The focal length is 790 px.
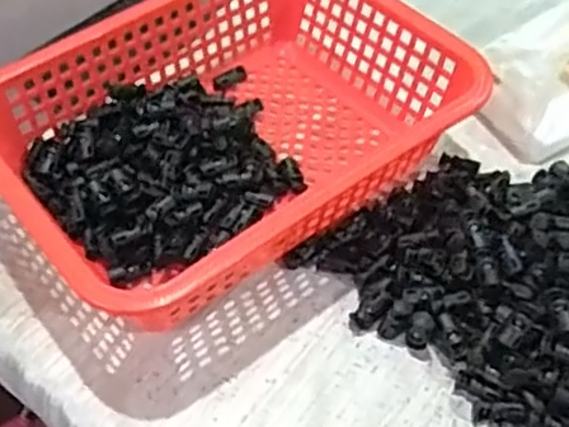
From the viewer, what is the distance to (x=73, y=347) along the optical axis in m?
0.463

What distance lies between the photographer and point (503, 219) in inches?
19.42

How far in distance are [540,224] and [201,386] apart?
22.3cm

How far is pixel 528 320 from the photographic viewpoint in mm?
444

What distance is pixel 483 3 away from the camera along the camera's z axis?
666 millimetres

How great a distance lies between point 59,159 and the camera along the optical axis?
0.515 m

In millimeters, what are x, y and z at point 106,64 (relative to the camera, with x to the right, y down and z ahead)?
(-125, -104, 536)

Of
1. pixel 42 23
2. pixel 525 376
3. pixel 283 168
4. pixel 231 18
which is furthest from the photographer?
pixel 42 23

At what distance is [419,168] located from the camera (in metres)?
0.550

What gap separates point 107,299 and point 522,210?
261 mm

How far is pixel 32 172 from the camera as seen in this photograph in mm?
517

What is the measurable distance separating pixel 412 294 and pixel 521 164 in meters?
0.146

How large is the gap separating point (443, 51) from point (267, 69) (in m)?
0.145

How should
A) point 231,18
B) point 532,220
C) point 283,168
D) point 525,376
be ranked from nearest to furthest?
point 525,376
point 532,220
point 283,168
point 231,18

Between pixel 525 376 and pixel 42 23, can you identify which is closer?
pixel 525 376

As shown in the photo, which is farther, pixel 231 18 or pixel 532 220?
pixel 231 18

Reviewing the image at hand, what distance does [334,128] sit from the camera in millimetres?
575

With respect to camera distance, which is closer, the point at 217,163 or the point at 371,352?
the point at 371,352

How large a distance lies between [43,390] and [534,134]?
1.188ft

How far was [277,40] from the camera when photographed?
61.9cm

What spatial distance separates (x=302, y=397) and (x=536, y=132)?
24.8 centimetres

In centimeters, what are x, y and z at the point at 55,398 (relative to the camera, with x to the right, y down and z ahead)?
(-13.2, 10.6, 44.6)

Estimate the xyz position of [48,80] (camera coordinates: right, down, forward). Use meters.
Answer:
(-0.158, -0.089, 0.514)
